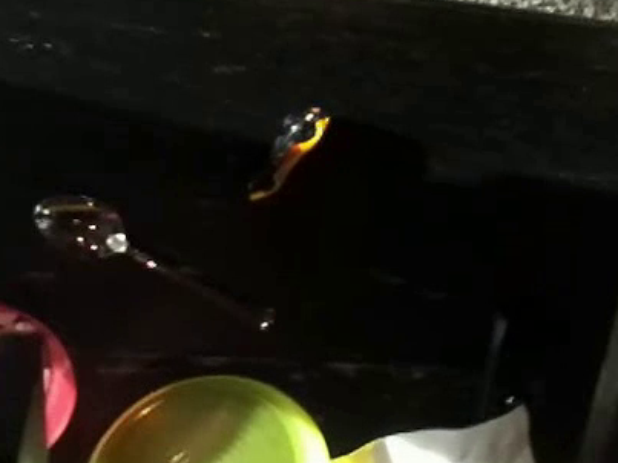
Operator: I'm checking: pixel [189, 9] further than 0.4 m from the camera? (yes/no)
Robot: Yes
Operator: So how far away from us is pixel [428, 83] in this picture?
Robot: 0.804 m
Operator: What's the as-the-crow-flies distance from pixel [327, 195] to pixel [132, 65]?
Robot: 0.167 m
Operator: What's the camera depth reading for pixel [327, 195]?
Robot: 0.800 m
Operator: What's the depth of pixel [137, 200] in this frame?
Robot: 0.755 m
